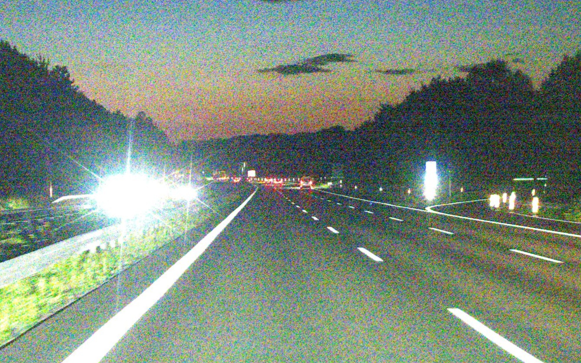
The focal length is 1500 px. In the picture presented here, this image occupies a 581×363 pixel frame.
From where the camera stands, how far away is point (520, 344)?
1478 centimetres

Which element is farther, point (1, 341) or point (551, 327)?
point (551, 327)

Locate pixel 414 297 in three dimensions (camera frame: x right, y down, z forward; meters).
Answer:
(1.75, 1.62, 21.18)

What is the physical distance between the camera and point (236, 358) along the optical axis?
13.7 metres

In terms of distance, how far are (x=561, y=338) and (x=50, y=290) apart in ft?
27.1

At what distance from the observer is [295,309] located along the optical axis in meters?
18.8

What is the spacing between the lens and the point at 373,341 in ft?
49.6

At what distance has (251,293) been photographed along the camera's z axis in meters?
21.5

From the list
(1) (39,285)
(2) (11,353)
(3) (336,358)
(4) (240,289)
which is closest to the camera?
(3) (336,358)

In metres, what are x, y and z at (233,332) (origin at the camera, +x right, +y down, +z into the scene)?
(-0.60, 1.60, 15.94)

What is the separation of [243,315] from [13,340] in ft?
11.1

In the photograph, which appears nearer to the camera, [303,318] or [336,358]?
[336,358]

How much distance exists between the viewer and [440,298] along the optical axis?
68.5ft

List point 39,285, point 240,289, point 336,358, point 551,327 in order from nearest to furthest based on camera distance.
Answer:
point 336,358
point 551,327
point 39,285
point 240,289

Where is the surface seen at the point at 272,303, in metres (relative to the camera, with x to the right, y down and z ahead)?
(-0.23, 1.58, 19.66)

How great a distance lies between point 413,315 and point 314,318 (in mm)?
1262

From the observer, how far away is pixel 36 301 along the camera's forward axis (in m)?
17.6

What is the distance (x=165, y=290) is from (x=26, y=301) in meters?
4.84

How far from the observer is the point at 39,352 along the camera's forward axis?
13.8 meters

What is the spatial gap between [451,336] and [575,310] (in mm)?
3917

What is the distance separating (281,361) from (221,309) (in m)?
5.50

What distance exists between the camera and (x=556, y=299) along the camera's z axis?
21021mm

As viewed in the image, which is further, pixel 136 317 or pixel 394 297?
pixel 394 297
